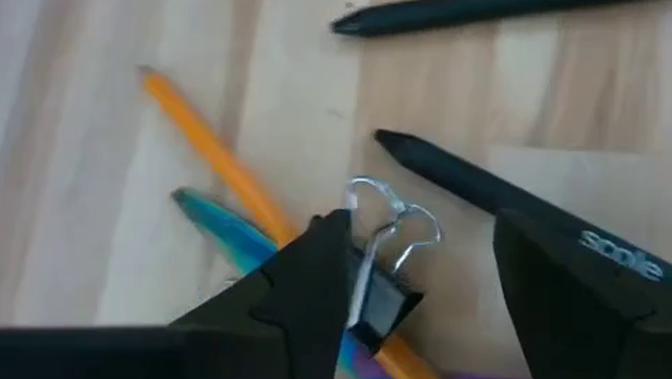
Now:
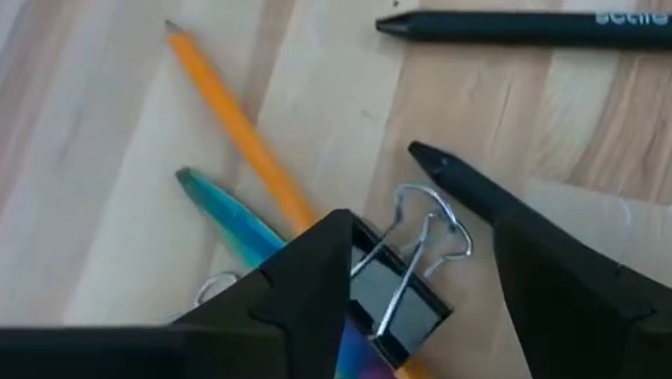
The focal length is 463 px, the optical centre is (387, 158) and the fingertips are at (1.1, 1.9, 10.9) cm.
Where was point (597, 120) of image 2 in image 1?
[548, 81]
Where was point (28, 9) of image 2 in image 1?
[29, 70]
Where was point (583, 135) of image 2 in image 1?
[536, 97]
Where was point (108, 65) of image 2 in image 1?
[100, 112]
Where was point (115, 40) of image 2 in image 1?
[103, 88]
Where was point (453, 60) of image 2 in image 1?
[407, 47]
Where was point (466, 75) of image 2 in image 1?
[421, 60]
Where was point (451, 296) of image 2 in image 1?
[421, 278]
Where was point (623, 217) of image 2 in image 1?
[583, 169]
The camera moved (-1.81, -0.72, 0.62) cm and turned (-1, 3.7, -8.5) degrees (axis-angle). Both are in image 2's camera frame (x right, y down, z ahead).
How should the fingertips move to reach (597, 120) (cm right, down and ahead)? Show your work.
Same point in image 1: (548, 81)
Lens distortion: small
Corrected for the turn = (548, 81) rotated by (1, -3.7, 8.5) degrees = (526, 96)
Disparity in x = 526 - 597 = -71 px
Pixels from centre = 526 - 387 = 139 px
Depth = (focal length * move right - pixels from centre * move ahead) / disparity = (463 * (-1.81) - 139 * 0.62) / (-71) = (-838.03 - 86.18) / (-71) = -924.21 / (-71) = 13.0 cm
Right of the camera = (x - centre x) * depth / focal length = (597 - 387) * 13.0 / 463 = 5.9 cm
Down from the camera = (y - centre y) * depth / focal length = (120 - 158) * 13.0 / 463 = -1.1 cm
From the fingertips = (right, down, depth) - fingertips = (5.9, -1.1, 13.0) - (1.1, 1.9, 10.9) = (4.8, -3.0, 2.1) cm
Is that point where the fingertips would close? no
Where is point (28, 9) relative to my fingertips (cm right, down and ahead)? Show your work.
Same point in image 1: (29, 70)
Lens distortion: small
Corrected for the turn = (29, 70) rotated by (1, -3.7, 8.5) degrees = (-4, -1)
Disparity in x = -4 - 28 = -32 px
Pixels from centre = -4 - 387 = -391 px
Depth = (focal length * move right - pixels from centre * move ahead) / disparity = (463 * (-1.81) - (-391) * 0.62) / (-32) = (-838.03 - (-242.42)) / (-32) = -595.61 / (-32) = 18.6 cm
Right of the camera: about -14.6 cm
Down from the camera: about -6.1 cm
From the fingertips = (right, down, depth) - fingertips = (-14.6, -6.1, 18.6) - (1.1, 1.9, 10.9) = (-15.7, -8.0, 7.7) cm
Is that point where the fingertips would close? no
